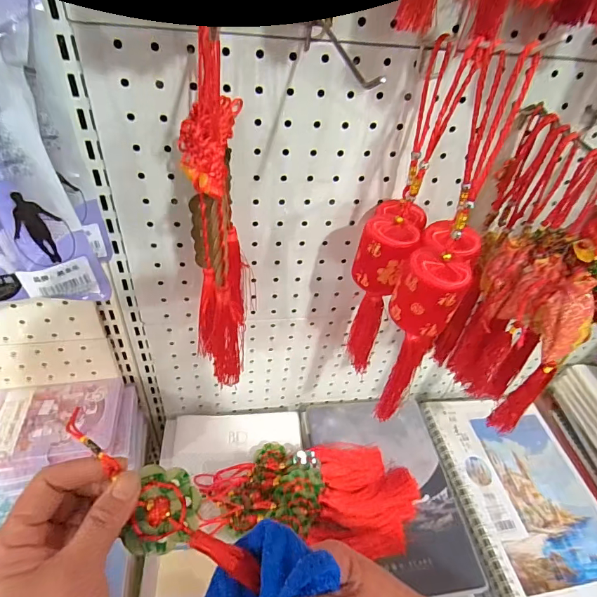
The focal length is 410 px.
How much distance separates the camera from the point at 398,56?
1.055 feet

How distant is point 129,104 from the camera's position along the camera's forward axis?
0.32 metres

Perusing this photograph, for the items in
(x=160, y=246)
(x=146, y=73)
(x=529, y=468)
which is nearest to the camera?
(x=146, y=73)

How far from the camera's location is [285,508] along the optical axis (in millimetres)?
488

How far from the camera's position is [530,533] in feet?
1.80

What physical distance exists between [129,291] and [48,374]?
0.17 metres

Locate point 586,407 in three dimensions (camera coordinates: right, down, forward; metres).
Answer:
(0.461, 0.175, 0.659)

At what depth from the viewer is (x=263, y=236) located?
42.0 centimetres

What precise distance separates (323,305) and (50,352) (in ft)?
1.07

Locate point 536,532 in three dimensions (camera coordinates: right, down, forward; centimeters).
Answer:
(31.9, 31.3, 55.1)

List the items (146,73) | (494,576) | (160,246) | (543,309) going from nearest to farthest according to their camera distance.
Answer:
(146,73) → (543,309) → (160,246) → (494,576)

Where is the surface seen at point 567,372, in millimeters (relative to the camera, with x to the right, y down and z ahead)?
(449, 123, 687)

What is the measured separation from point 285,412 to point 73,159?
0.44 metres

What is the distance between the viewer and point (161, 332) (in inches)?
19.45

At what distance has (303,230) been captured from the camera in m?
0.42

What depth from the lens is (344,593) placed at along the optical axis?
0.27 m

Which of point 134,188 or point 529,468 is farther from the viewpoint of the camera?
point 529,468

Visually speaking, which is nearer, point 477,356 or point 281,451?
point 477,356

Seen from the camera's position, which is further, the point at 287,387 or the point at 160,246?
the point at 287,387

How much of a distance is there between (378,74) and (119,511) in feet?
1.18

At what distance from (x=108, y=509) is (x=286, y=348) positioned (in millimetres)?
327

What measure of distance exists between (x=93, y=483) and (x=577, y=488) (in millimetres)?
665

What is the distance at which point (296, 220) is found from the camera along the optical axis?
414mm
